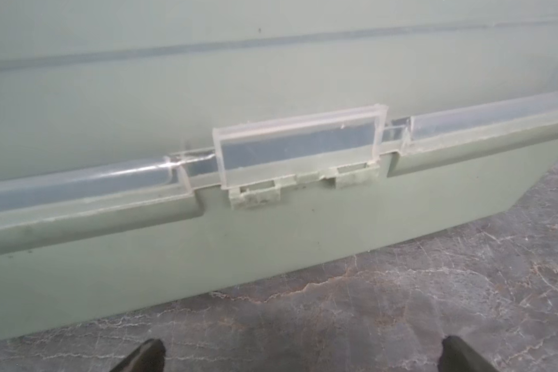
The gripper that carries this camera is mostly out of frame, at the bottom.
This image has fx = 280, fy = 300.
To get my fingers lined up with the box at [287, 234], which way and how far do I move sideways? left 0.8 centimetres
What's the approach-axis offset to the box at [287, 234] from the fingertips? ~6.8 centimetres
